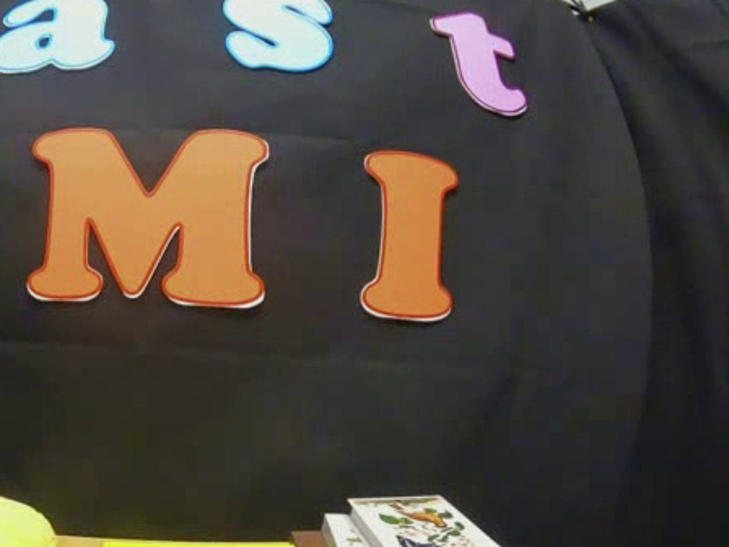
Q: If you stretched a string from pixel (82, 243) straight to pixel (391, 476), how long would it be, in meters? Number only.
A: 0.682
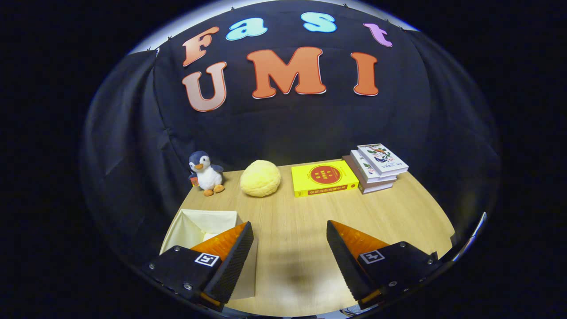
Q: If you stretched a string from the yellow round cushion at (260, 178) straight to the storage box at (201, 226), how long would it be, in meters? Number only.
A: 0.300
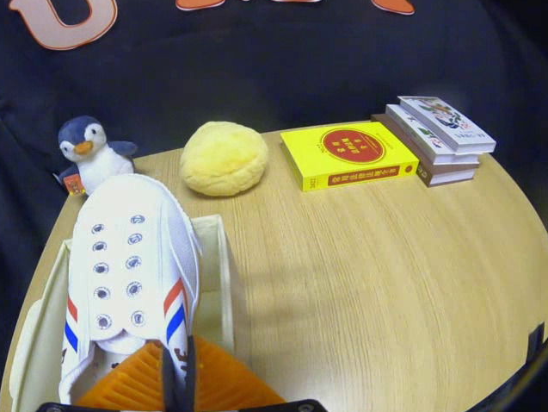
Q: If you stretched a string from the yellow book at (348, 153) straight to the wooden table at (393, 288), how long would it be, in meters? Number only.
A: 0.323
